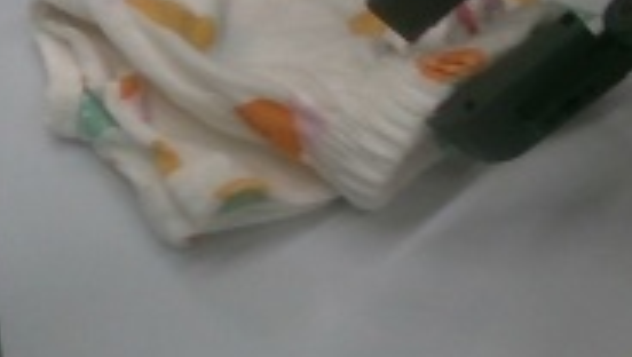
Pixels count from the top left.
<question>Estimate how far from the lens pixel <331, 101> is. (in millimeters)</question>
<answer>I'd estimate 185 mm.</answer>
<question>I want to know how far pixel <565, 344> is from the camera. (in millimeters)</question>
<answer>Somewhere near 175 mm.</answer>
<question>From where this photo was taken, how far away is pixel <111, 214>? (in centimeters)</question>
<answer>The depth is 19.3 cm.</answer>
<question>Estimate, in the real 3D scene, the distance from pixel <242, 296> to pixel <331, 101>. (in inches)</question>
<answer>Roughly 2.1 in in a straight line.</answer>
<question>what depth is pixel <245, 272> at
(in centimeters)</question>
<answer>That's 18.3 cm.</answer>
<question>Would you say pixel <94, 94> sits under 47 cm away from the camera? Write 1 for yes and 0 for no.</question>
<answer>1</answer>
